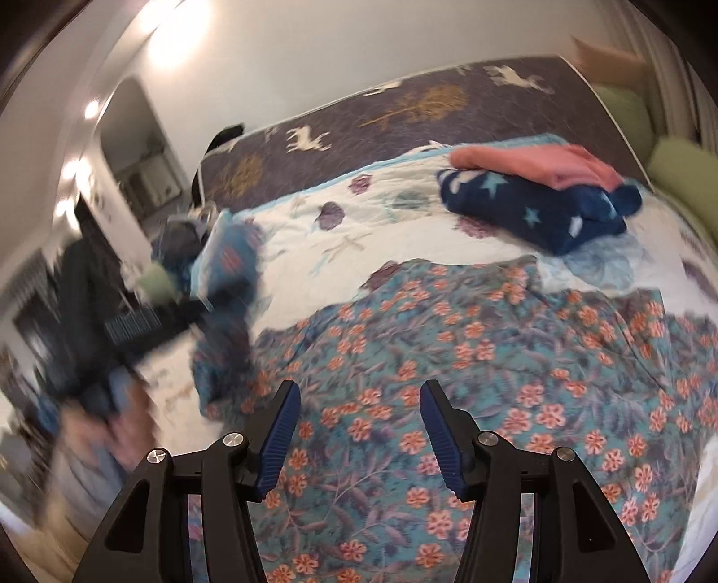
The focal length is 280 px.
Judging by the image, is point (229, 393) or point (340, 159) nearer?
point (229, 393)

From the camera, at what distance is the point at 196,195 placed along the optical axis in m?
1.237

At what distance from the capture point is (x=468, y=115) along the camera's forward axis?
28.75 inches

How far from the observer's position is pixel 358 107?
93.5 centimetres

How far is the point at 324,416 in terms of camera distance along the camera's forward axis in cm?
22.8

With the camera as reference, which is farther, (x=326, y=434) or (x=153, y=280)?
(x=153, y=280)

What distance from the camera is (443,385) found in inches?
8.11

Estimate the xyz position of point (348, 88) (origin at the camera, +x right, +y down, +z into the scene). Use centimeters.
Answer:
(-5.6, -104.9, 95.9)

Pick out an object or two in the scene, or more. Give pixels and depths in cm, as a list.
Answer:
- folded pink garment (530, 166): 25.3 cm
- white quilted bed (340, 224): 78.0 cm
- dark patterned mattress (404, 117): 84.2 cm
- teal floral garment (470, 358): 21.5 cm
- folded navy star blanket (538, 210): 26.6 cm

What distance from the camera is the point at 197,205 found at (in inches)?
49.73

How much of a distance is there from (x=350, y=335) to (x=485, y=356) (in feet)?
0.487

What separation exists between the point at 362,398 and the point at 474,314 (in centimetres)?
13.2

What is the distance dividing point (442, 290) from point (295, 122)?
1222 mm

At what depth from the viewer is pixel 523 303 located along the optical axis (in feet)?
0.747

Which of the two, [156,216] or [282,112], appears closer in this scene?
[282,112]

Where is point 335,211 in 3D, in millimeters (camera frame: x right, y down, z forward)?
(-77, -315, 797)

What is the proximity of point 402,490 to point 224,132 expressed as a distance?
1611mm

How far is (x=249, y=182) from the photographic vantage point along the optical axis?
3.696 ft
